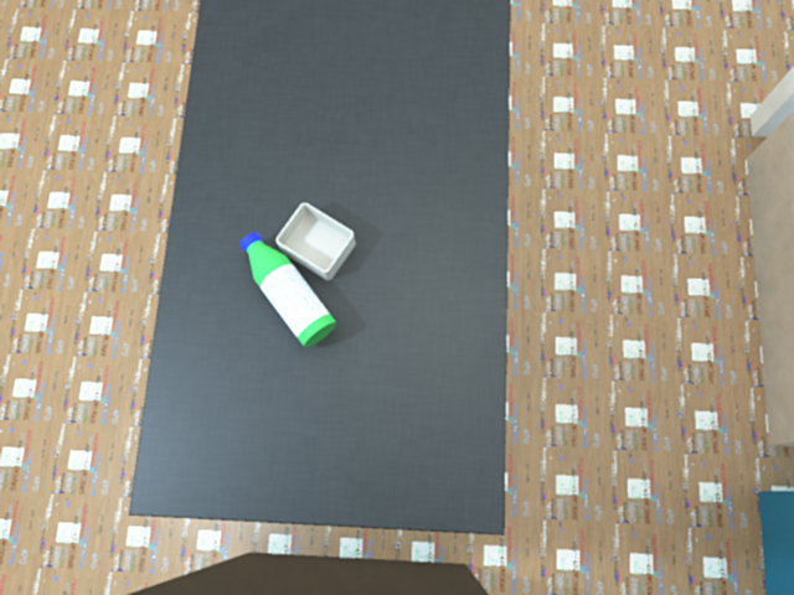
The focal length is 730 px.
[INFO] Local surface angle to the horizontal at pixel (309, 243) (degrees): 0
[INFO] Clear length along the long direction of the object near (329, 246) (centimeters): 9
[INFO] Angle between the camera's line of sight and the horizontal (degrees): 75
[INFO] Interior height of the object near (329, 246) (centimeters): 4
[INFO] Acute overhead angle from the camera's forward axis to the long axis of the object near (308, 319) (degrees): 33
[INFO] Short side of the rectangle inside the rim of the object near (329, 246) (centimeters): 7
